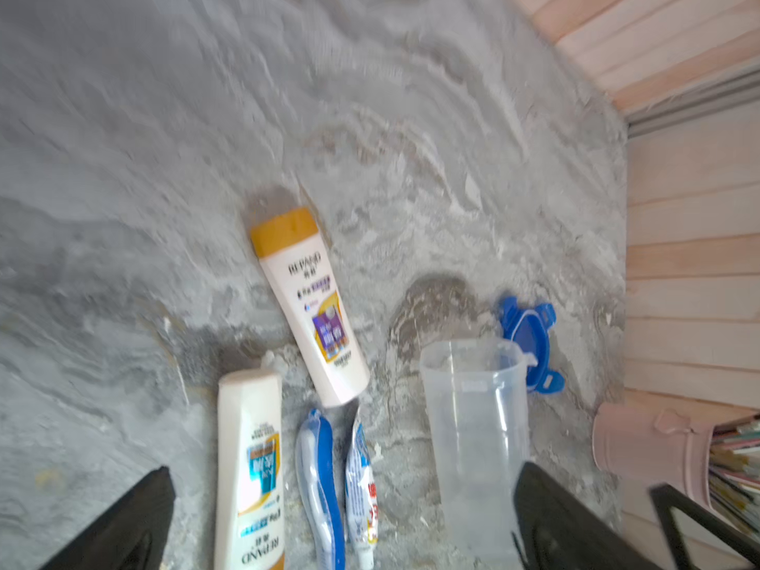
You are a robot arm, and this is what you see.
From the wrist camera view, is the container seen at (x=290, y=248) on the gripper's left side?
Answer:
yes
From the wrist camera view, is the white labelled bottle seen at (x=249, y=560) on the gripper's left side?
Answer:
yes
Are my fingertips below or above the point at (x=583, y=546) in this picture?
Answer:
above
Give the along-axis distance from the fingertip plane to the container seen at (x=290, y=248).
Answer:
around 12.8 cm
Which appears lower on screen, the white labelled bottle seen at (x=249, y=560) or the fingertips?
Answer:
the white labelled bottle seen at (x=249, y=560)
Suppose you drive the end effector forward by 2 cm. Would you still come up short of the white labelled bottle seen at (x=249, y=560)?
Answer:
yes
